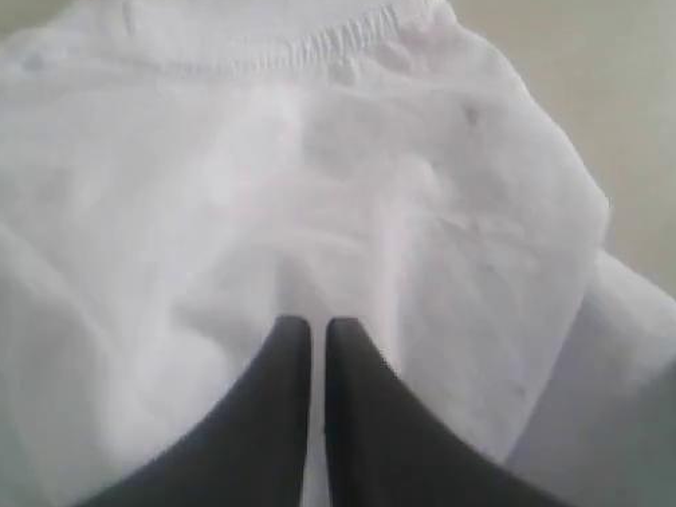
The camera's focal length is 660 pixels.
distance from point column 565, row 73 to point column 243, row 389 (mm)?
223
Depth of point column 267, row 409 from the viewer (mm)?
91
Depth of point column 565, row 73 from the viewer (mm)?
270
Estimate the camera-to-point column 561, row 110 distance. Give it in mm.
264
